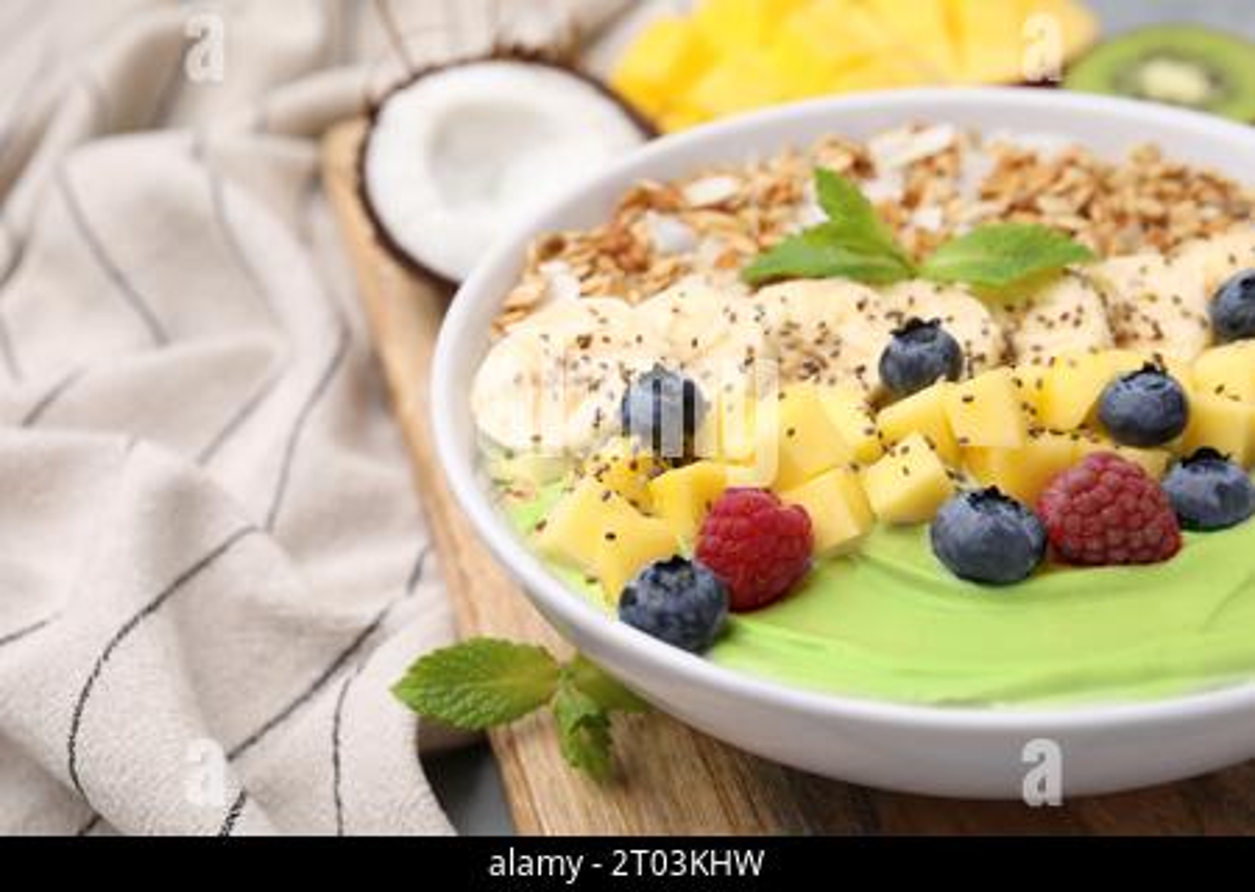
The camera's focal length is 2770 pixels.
Planning a pinch grasp: is the banana slice at <561, 374> narrower than the 7 centimeters finger gap? Answer yes or no.
yes
The blueberry at <988, 539> — how wide is it in reality?
1.7 centimeters
I'd like the distance from the camera to the mint sprig at <893, 263>.
47.6 centimeters
How far would I have to move to get from the mango cube at <1080, 386> to the mint sprig at <893, 263> in a straight line?
5.3 centimeters
